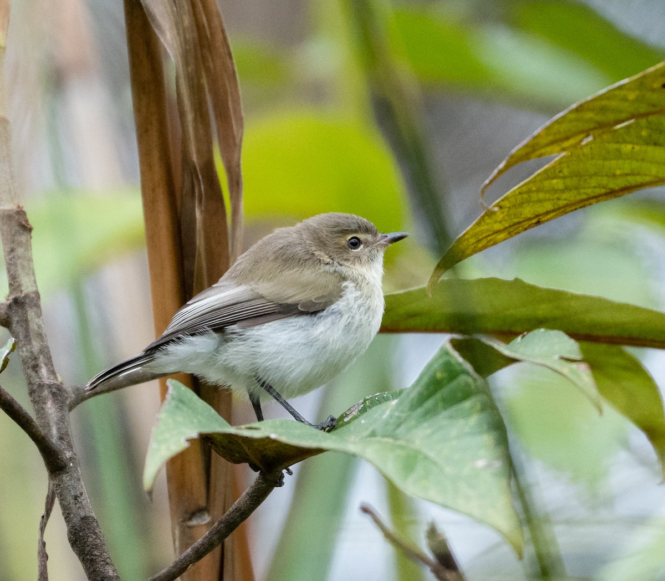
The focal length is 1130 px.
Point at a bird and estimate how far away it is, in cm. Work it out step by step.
Location: (277, 316)
Edges: (88, 391), (405, 236)
Span in pixels = √((405 - 88)² + (391 - 236)²) = 353 px
Actual span ≈ 10.0 cm
Distance = focal length × actual span / span in pixels = 1130 × 10.0 / 353 = 32.0 cm
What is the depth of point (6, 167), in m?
0.223
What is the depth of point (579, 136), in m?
0.211
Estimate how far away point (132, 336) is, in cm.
32.8
